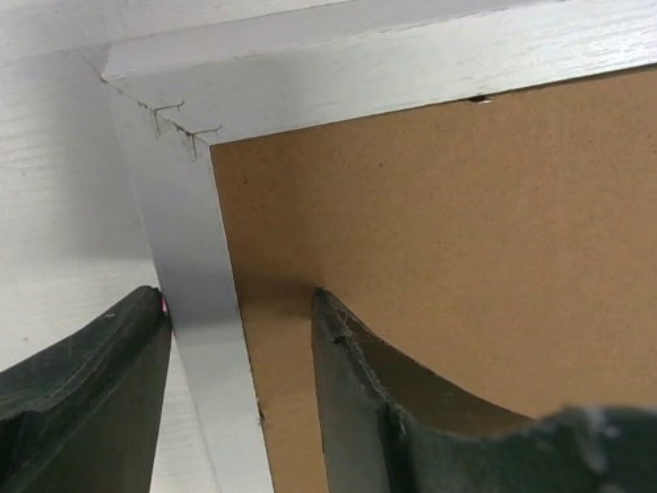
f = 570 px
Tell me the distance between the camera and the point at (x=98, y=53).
4.8 in.
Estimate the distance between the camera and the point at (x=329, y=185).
5.3 in.
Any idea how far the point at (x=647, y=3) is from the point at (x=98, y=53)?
4.7 in.
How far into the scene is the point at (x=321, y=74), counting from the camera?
4.7 in.
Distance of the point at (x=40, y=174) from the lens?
5.3 in.
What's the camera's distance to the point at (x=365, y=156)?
5.3 in.
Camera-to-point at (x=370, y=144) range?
5.2 in.
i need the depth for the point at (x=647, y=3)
5.1 in.
